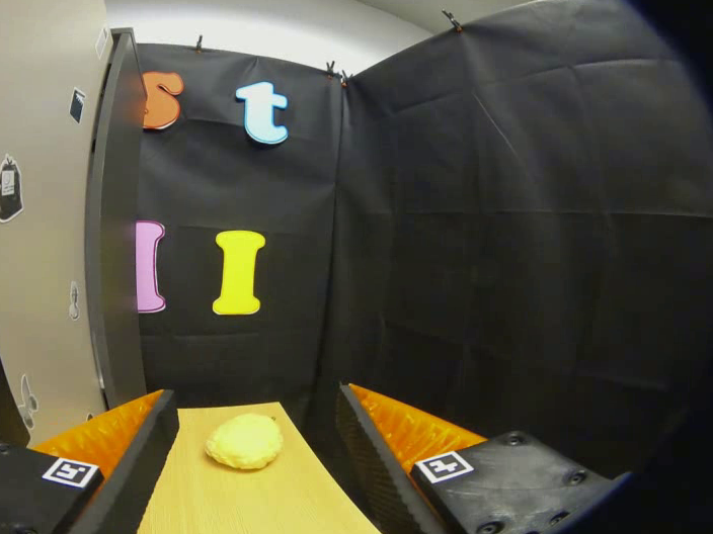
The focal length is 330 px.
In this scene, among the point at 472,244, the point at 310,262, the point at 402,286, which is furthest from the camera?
the point at 310,262

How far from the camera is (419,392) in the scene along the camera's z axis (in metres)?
0.71

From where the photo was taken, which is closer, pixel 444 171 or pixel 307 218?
pixel 444 171

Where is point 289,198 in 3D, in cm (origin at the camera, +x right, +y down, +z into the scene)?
(-19.0, -22.5, 90.1)

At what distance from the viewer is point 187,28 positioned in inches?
27.12

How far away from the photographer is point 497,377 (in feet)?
1.84

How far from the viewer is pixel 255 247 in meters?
0.87

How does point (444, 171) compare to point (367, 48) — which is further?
point (367, 48)

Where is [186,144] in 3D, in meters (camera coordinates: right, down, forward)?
(-0.433, -0.377, 0.714)

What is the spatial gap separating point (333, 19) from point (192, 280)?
4.291 ft

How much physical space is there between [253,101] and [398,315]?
2.570 feet

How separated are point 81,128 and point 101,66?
4.43 inches

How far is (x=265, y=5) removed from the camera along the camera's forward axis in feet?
2.73

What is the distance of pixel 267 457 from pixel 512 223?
661 mm

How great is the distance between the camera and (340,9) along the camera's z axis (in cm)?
101.8

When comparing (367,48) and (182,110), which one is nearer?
(182,110)

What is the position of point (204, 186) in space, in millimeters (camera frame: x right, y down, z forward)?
(-395, -245, 761)

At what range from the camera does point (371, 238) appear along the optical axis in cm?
87.0

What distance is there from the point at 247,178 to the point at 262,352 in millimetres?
588

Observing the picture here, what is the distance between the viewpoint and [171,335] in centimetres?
76.4

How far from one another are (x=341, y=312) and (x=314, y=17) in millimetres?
1287

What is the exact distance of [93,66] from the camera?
0.654 ft

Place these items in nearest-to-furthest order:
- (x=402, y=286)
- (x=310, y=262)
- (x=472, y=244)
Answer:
(x=472, y=244) < (x=402, y=286) < (x=310, y=262)
